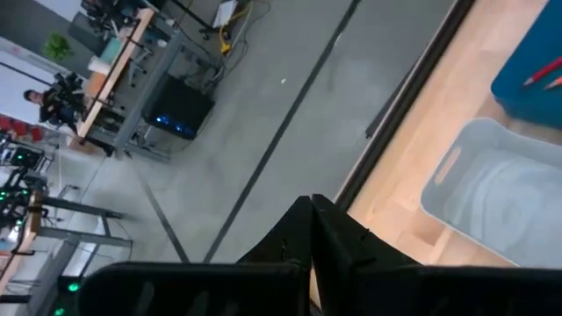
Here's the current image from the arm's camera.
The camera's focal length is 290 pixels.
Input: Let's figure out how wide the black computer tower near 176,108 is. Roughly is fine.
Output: About 51 cm.
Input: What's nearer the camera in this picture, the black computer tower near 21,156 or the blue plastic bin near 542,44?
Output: The blue plastic bin.
